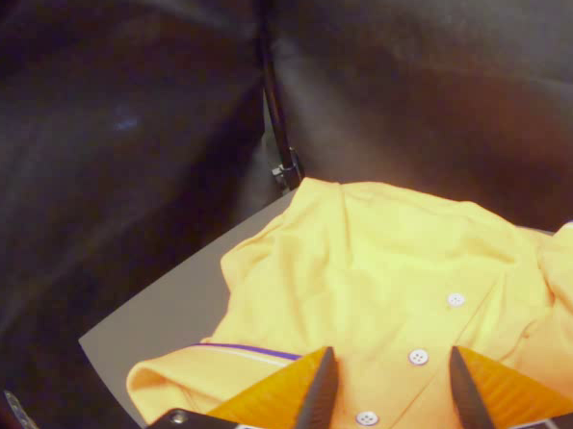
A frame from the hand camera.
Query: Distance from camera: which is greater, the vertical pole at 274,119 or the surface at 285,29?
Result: The vertical pole at 274,119
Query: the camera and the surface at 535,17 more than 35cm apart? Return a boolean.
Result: False
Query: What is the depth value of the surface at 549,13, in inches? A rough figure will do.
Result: Approx. 6in
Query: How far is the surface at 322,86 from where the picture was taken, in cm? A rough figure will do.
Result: Approx. 34cm
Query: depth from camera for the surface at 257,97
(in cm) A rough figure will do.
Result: Approx. 38cm
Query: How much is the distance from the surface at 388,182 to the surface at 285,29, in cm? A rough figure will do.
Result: Approx. 25cm
